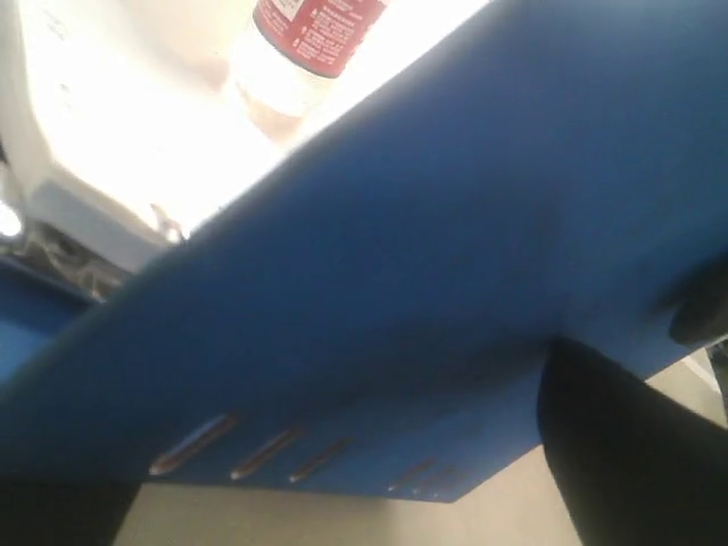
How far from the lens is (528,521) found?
9.69 inches

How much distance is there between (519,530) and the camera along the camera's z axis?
0.786ft

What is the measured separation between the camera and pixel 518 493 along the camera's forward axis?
0.832ft

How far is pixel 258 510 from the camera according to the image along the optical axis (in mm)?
182

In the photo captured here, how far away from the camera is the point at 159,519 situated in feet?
0.537

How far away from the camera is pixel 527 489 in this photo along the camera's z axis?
0.259 meters

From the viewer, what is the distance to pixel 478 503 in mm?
236

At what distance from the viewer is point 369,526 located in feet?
0.657

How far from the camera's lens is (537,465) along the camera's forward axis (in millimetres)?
273
